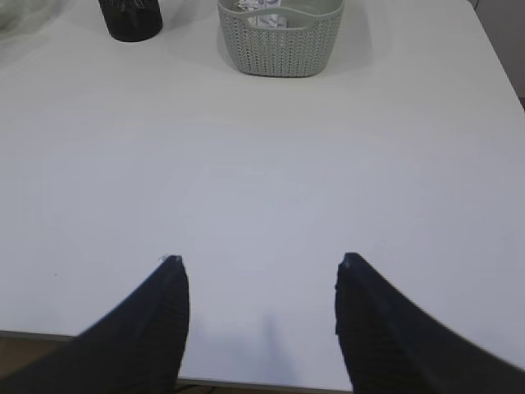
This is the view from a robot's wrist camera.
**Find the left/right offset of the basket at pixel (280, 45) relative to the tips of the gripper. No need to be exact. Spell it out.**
Right three centimetres.

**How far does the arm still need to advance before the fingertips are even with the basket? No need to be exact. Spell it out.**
Forty centimetres.

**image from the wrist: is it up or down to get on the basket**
Up.

